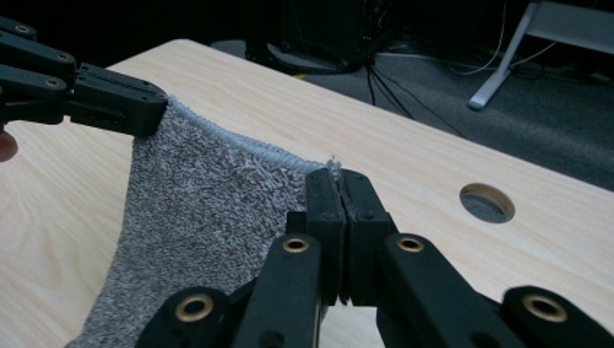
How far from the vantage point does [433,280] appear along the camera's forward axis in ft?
0.19

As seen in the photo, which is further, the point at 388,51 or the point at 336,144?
the point at 388,51

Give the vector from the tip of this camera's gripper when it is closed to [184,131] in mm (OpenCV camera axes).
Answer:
(-72, -29, 51)

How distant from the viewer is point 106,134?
375 millimetres

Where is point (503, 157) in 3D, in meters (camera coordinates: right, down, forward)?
(0.220, -0.018, 0.350)

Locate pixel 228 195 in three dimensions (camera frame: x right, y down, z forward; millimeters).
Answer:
(-37, 10, 148)

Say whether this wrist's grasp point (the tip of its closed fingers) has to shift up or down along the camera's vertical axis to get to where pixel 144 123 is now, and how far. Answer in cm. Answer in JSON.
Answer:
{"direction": "up", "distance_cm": 3.2}

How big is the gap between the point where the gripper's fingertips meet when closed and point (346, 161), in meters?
0.23

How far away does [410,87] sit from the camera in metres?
1.68

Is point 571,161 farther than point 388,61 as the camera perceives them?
No

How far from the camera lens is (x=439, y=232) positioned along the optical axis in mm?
279

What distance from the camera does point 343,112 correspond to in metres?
0.41

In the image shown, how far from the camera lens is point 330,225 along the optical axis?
0.246 feet

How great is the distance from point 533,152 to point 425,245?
1.57 metres

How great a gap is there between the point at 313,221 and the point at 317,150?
0.28 m

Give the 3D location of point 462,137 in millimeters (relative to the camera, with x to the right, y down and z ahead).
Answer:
(693, -162, 1392)

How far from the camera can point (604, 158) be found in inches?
51.32

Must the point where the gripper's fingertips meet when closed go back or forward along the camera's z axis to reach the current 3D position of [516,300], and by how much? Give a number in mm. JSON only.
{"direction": "back", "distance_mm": 58}

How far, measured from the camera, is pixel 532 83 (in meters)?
1.73

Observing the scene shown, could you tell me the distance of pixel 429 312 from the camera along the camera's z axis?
0.05 meters

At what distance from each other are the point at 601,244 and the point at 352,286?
1.032ft

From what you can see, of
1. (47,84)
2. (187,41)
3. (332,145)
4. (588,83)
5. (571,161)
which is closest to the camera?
(47,84)

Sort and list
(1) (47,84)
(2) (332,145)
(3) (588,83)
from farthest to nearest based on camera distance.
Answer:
(3) (588,83), (2) (332,145), (1) (47,84)

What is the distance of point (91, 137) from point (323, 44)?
1623mm

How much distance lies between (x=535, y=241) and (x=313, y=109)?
27.7 centimetres

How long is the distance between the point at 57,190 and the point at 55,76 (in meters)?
0.22

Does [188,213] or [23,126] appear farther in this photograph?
[23,126]
